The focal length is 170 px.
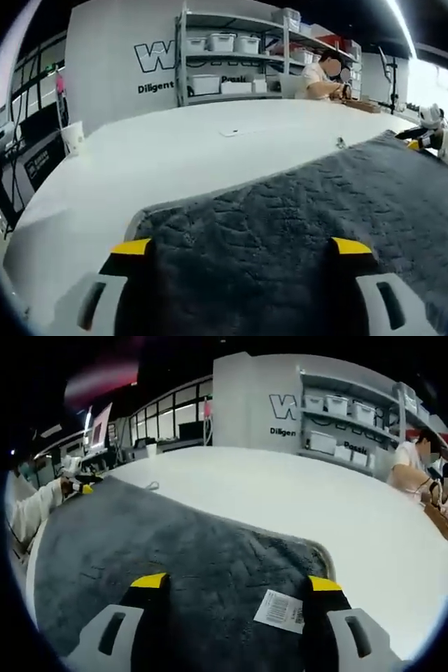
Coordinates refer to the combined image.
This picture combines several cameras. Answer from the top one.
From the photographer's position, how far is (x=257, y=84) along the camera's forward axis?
2.372 meters

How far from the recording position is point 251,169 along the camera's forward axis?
8.71 inches

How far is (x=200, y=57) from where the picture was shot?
184.1 centimetres

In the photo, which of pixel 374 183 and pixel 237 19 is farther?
pixel 237 19

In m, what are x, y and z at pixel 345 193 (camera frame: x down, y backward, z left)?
(0.029, -0.156, -0.136)

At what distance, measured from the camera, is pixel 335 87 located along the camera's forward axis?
3.602 ft

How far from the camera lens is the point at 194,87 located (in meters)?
2.027

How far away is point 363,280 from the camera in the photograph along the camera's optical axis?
0.068m

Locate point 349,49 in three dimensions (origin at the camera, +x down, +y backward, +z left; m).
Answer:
(-3.305, -2.882, -3.355)

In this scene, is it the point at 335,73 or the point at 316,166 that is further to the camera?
the point at 335,73

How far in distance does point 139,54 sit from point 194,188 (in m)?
2.570

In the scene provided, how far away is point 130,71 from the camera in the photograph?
6.099ft

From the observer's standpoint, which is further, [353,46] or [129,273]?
[353,46]

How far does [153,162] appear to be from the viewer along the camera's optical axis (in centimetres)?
26.3

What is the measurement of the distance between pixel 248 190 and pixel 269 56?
8.101ft

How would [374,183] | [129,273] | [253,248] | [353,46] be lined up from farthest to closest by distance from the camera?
[353,46], [374,183], [253,248], [129,273]

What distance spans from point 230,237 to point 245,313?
0.062 metres

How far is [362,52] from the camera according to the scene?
3.071m

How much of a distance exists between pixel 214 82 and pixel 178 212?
2.285 meters

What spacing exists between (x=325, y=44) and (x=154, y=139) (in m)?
3.633

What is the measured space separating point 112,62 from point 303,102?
7.969 ft

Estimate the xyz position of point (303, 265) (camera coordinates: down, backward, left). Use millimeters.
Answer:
(68, -94, -53)

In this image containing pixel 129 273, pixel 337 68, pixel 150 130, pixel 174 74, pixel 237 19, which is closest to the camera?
pixel 129 273
